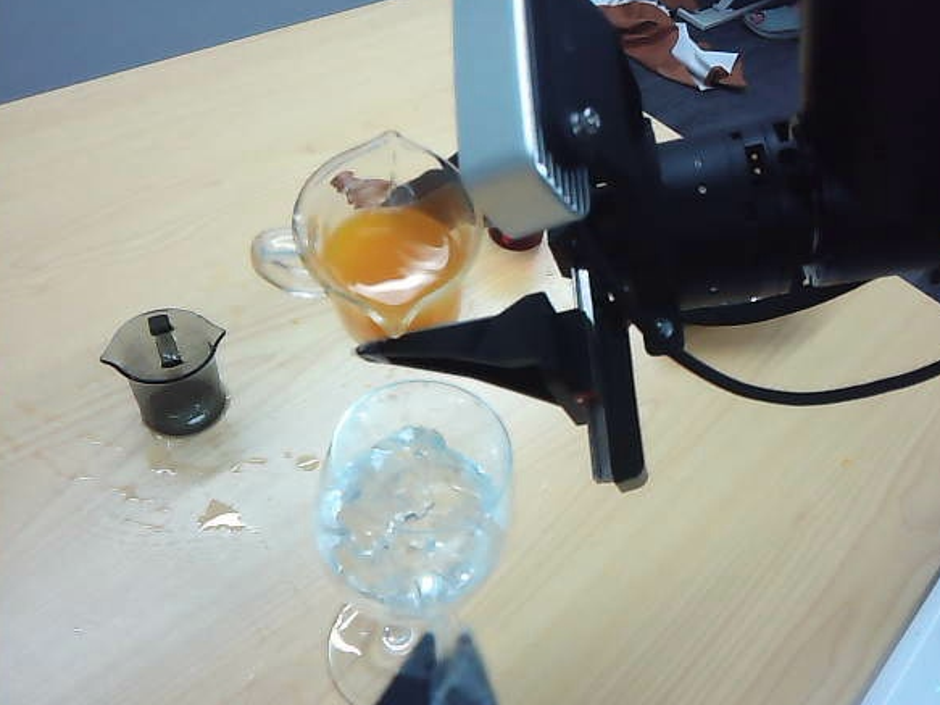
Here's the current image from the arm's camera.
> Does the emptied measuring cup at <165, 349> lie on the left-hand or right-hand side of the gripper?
left
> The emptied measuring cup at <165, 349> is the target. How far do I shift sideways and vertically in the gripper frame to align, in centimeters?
left by 22 centimeters and down by 14 centimeters
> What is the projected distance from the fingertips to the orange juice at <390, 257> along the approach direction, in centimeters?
~16 centimeters
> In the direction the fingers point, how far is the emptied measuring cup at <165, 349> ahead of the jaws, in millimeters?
~351 millimeters
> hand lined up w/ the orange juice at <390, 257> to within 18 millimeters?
no
